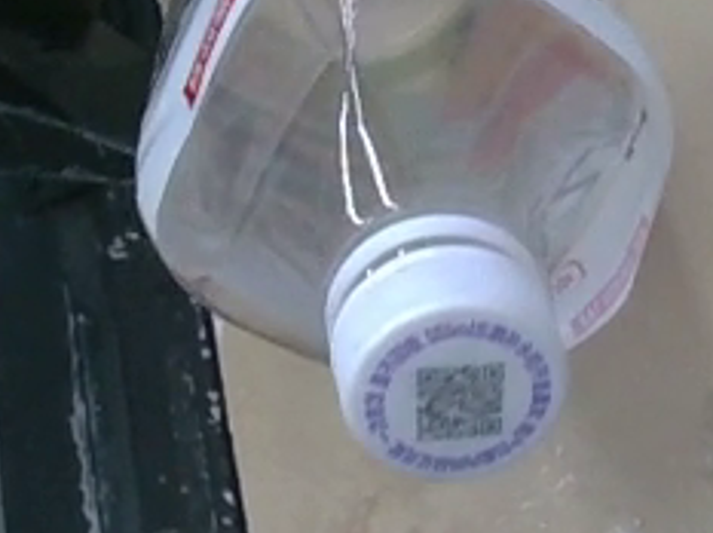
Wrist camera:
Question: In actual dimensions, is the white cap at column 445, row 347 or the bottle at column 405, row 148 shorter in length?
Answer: The white cap.

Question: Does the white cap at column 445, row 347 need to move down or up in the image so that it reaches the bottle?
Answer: Up.

